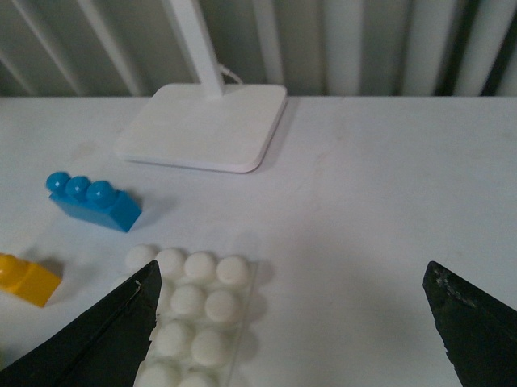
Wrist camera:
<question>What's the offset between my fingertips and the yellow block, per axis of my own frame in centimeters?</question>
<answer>23.2 to the left, then 15.3 down, then 14.9 forward</answer>
